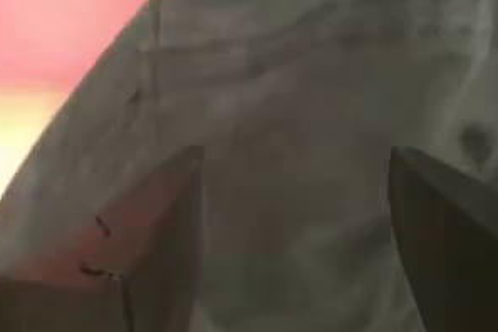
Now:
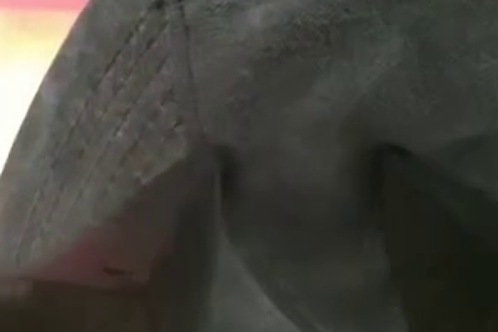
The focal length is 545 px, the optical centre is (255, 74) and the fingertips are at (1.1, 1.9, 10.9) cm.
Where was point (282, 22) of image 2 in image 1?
[242, 111]
